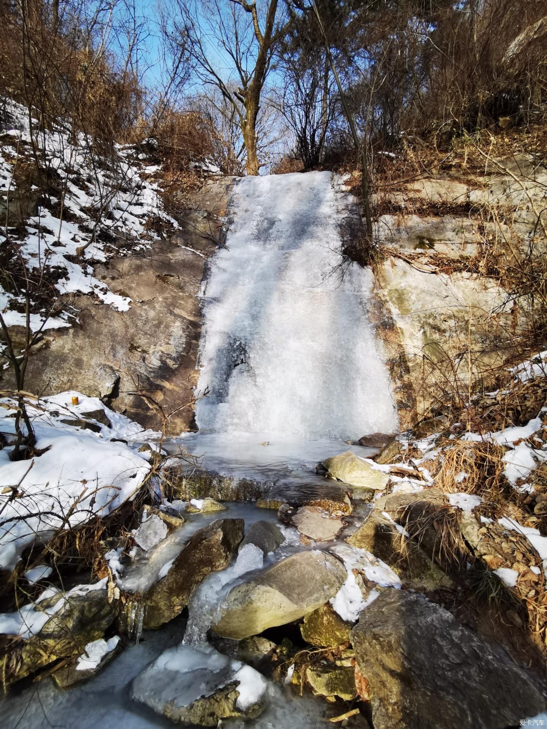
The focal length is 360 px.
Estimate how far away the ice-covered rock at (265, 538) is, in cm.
262.9
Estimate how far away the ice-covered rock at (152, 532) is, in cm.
265.2
